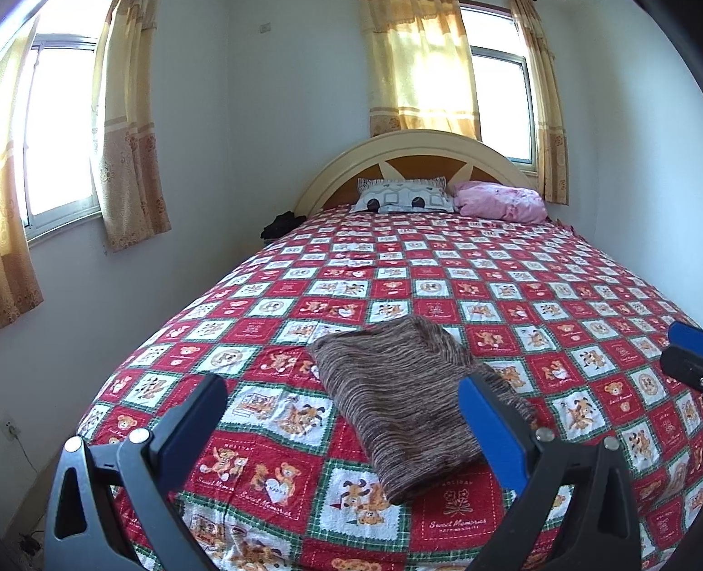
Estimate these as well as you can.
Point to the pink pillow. (499,199)
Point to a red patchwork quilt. (438,277)
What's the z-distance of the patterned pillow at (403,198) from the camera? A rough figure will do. 157 cm from the camera.
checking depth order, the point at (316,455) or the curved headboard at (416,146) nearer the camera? The point at (316,455) is closest.
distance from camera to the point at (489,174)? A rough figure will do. I'd say 166 cm.
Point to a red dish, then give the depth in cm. No red dish in view, so I can't say.
